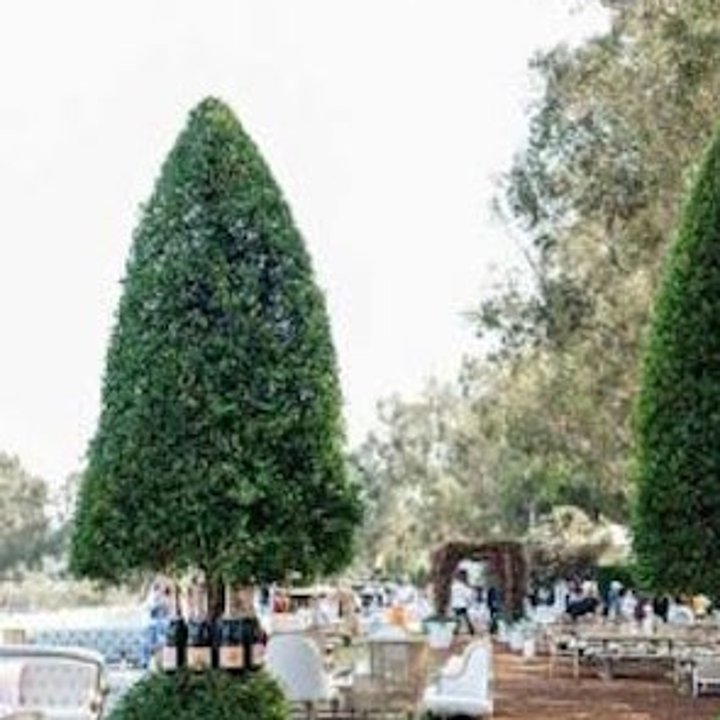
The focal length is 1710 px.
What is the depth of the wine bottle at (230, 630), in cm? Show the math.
Edge pixels: (230, 589), (230, 672)
Actual size ≈ 36.0 cm
Size in the image = 672 − 589 = 83 px
Depth = focal length × actual size ÷ size in the image = 1710 × 36.0 ÷ 83 = 741.7 cm
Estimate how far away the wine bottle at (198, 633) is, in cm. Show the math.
Edge pixels: (199, 586), (198, 671)
Actual size ≈ 37.4 cm
Size in the image = √((199 − 198)² + (671 − 586)²) = 85 px
Depth = focal length × actual size ÷ size in the image = 1710 × 37.4 ÷ 85 = 752.4 cm
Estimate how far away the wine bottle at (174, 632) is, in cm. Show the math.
Edge pixels: (178, 602), (172, 671)
Actual size ≈ 30.7 cm
Size in the image = √((178 − 172)² + (671 − 602)²) = 69 px
Depth = focal length × actual size ÷ size in the image = 1710 × 30.7 ÷ 69 = 760.8 cm
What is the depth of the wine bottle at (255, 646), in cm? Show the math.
Edge pixels: (254, 613), (256, 670)
Actual size ≈ 25.2 cm
Size in the image = √((256 − 254)² + (670 − 613)²) = 57 px
Depth = focal length × actual size ÷ size in the image = 1710 × 25.2 ÷ 57 = 756.0 cm
